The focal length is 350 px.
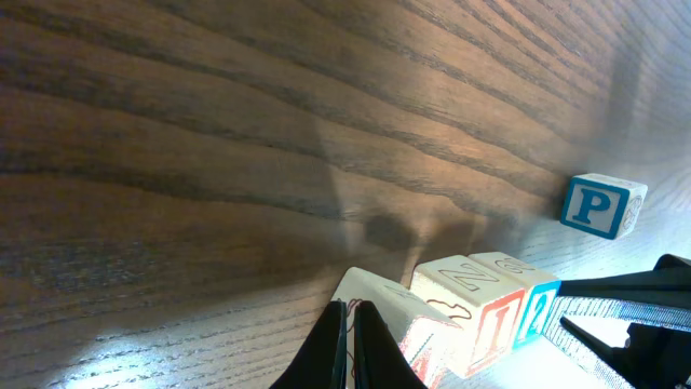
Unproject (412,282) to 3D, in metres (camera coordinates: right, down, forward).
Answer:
(0.025, 0.033, 0.134)

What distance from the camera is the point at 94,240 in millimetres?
69

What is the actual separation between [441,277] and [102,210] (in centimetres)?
10.4

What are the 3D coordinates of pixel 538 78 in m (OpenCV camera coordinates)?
(0.082, -0.050, 0.150)

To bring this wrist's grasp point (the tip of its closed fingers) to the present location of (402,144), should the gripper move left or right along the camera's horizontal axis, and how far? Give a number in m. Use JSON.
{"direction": "right", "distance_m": 0.018}

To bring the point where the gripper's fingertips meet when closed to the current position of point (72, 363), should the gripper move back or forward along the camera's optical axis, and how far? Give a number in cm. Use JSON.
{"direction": "back", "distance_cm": 2.2}

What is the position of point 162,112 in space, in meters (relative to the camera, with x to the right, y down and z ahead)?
(-0.037, -0.016, 0.070)

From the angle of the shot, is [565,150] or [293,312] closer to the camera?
[293,312]

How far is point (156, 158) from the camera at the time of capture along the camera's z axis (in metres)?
0.07

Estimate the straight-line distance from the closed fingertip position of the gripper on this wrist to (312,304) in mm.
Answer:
17

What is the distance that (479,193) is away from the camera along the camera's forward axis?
0.488ft

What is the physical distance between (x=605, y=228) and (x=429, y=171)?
0.13 metres

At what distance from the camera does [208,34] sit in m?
0.07

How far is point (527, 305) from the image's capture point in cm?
13.6

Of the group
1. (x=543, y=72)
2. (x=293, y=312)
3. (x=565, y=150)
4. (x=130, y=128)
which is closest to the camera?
(x=130, y=128)

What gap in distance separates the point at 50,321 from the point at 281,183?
0.06 metres

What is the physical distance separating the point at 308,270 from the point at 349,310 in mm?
17

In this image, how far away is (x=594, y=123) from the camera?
0.20 meters

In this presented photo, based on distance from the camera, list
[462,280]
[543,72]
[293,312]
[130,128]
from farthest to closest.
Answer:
[543,72], [462,280], [293,312], [130,128]

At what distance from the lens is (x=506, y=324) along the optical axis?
0.423 feet

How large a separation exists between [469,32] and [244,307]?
0.363ft

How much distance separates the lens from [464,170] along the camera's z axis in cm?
13.7

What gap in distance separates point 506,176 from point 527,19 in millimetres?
64

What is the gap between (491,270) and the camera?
0.461 ft

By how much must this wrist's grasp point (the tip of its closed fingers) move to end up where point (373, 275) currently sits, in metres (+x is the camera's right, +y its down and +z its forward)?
(0.009, -0.007, 0.020)

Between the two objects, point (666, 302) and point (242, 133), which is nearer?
point (242, 133)

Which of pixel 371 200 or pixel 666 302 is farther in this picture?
pixel 666 302
